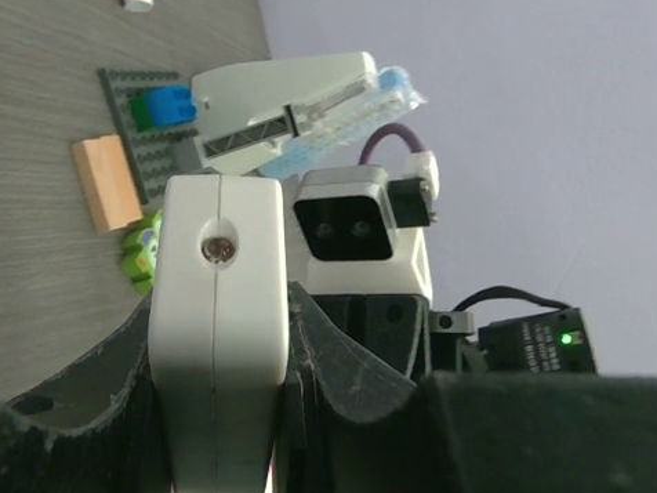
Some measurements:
Depth-wise, the point at (628,184) exceeds the point at (158,354) by 73.9 cm.
The camera is separated from the point at (173,394) by 9.2 cm.
Relative to the camera, the point at (467,116) sits at a depth of 88.4 cm.
Along the camera's viewing axis, the point at (211,362) is 8.8 cm out.
The range from the camera to the point at (137,162) is 51.6 cm.
The point at (554,71) appears at a camera distance of 85.0 cm.
